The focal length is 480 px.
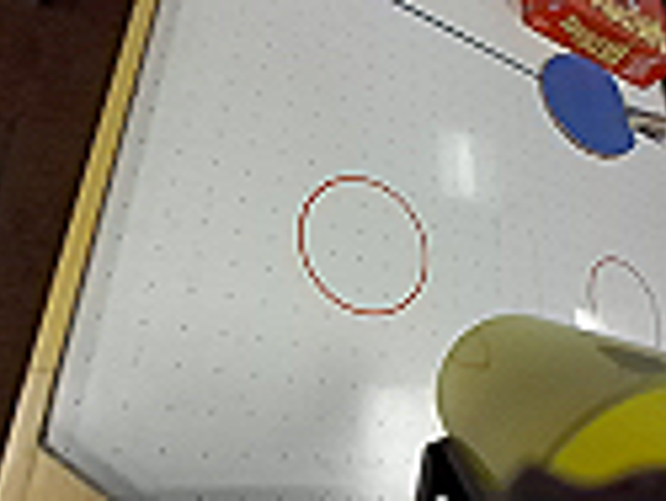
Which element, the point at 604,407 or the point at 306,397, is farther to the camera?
the point at 306,397

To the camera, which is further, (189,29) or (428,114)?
(428,114)

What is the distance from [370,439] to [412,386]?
52 mm

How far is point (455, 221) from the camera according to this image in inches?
17.59

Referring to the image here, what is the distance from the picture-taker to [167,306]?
32.6cm

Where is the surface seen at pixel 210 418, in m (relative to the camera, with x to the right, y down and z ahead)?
(-0.077, 0.107, 0.314)

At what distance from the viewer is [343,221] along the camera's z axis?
1.305ft

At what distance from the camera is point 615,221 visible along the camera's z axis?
56.4 cm

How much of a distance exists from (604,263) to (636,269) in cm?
6.7

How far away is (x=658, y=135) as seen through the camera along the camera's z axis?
0.667 meters

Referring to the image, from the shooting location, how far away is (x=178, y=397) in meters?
0.310

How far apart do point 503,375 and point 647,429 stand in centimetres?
4.8

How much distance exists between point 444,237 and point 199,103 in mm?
235

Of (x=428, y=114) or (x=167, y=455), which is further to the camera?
(x=428, y=114)

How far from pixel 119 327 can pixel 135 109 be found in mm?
163

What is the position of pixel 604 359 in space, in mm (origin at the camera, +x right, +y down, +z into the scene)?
(66, 26, 112)

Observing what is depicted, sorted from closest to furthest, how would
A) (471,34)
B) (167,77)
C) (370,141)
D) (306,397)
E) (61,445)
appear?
(61,445), (306,397), (167,77), (370,141), (471,34)

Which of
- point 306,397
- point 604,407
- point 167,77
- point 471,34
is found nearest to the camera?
point 604,407

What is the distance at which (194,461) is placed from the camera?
306 mm

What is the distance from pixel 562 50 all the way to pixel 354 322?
0.490m

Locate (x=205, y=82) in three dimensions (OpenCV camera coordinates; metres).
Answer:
(-0.100, -0.132, 0.390)

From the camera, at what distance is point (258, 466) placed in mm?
318

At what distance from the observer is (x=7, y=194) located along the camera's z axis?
1021mm
